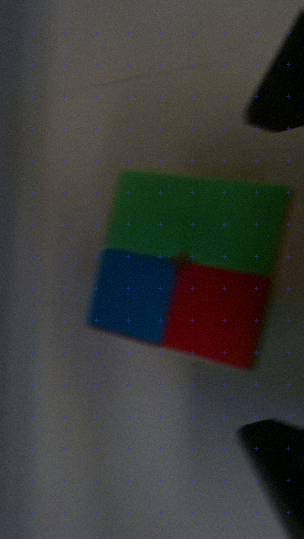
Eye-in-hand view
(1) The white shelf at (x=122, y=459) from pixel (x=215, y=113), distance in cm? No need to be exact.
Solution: 17 centimetres
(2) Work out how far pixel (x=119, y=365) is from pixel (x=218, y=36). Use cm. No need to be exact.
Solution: 17 centimetres
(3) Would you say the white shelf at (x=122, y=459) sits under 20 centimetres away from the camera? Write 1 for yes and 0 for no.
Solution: 1
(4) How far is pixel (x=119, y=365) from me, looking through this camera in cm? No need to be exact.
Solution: 15 centimetres
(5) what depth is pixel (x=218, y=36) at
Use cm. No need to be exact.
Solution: 15 centimetres
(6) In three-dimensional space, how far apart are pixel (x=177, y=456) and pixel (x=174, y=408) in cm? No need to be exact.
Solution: 2 centimetres
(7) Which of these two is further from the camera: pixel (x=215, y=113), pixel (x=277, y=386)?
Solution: pixel (x=215, y=113)
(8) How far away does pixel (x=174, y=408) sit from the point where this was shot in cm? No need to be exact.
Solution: 14 centimetres
